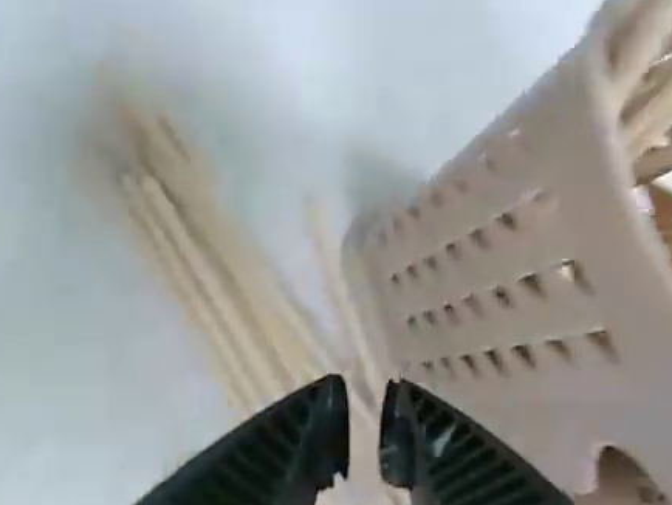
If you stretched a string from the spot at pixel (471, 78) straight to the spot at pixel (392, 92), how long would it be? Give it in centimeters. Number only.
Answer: 3.9
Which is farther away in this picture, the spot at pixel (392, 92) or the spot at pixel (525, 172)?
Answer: spot at pixel (392, 92)
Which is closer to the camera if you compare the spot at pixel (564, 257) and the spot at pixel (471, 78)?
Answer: spot at pixel (564, 257)
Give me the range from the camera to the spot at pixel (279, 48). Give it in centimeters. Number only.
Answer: 29.1
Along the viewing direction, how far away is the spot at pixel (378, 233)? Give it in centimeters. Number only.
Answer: 25.6
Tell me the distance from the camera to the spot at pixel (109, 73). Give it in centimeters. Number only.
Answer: 26.5
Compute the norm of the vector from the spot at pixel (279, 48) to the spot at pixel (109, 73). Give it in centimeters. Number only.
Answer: 6.7
